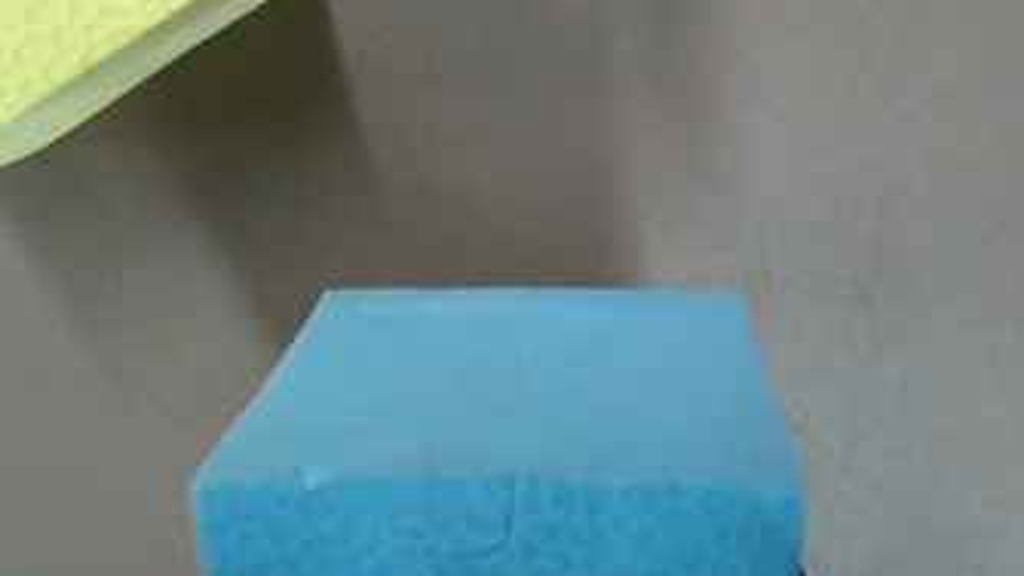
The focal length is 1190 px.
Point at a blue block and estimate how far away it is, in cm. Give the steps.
Location: (498, 519)
Endpoints: (206, 574), (795, 574)
Apparent size = 795 − 206 = 589 px
Physical size ≈ 5.8 cm
Depth = focal length × physical size ÷ apparent size = 1190 × 5.8 ÷ 589 = 11.7 cm
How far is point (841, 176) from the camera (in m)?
0.22
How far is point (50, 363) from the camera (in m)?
0.22
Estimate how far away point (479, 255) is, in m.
0.22
